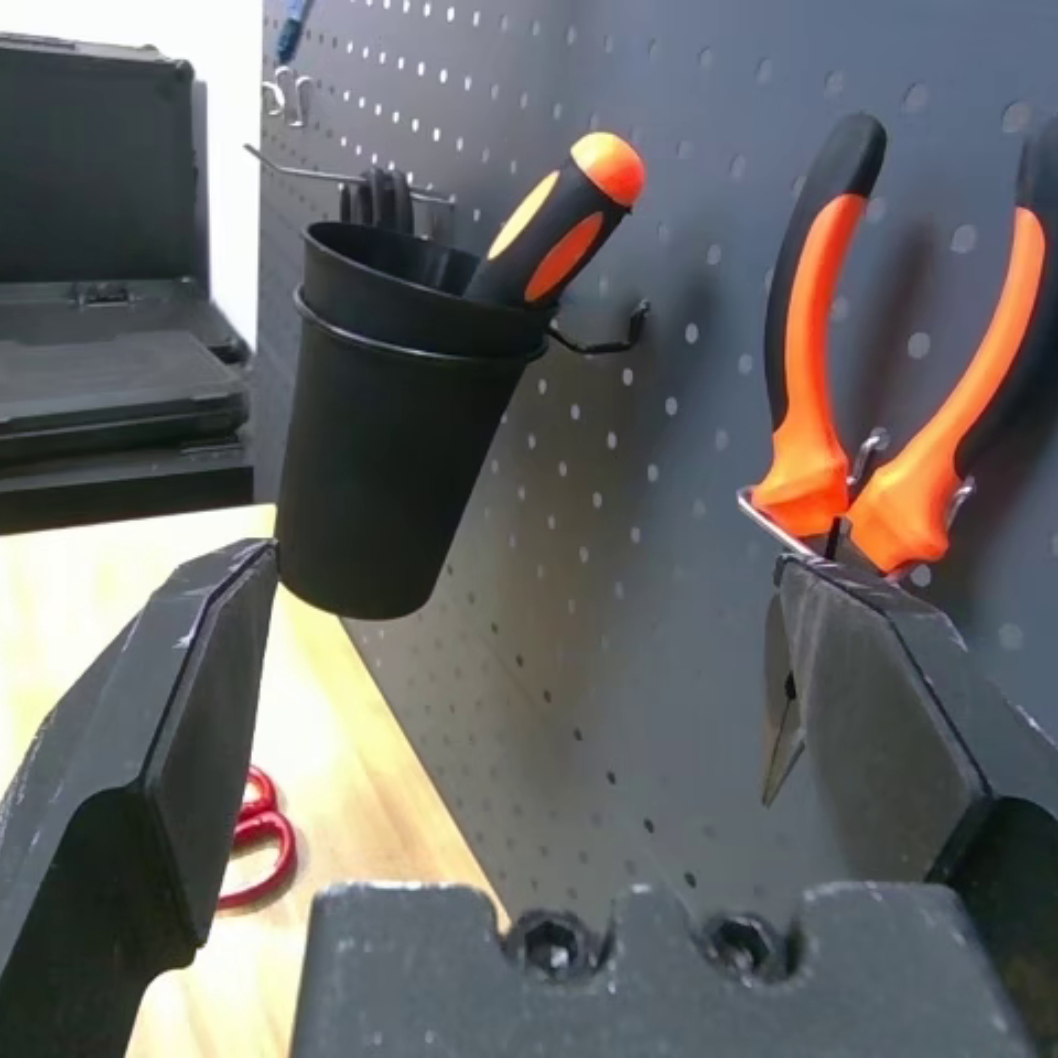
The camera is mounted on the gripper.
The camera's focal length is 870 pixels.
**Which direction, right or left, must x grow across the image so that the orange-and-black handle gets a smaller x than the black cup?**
left

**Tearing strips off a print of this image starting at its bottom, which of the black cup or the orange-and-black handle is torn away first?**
the black cup

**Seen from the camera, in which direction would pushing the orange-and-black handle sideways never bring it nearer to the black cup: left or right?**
right

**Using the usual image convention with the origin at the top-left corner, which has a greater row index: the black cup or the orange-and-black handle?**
the black cup

